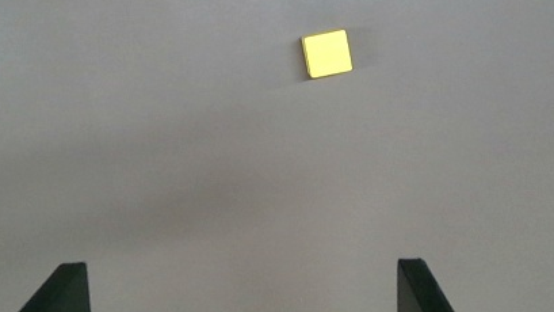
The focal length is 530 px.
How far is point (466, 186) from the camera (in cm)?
69.7
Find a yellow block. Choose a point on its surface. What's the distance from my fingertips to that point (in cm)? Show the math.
Where the fingertips would meet: at (243, 270), depth ≈ 16.4 cm
Yellow block: at (327, 49), depth ≈ 63.1 cm
Forward = object depth − fingertip depth = 63.1 − 16.4 = 46.7 cm
Right of the fingertips ≈ 6.9 cm
Down from the fingertips ≈ -9.6 cm
Total distance = √(forward² + right² + down²) = √(46.7² + 6.9² + (-9.6)²) = 48.2 cm
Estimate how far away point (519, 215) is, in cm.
70.4
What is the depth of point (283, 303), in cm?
71.2
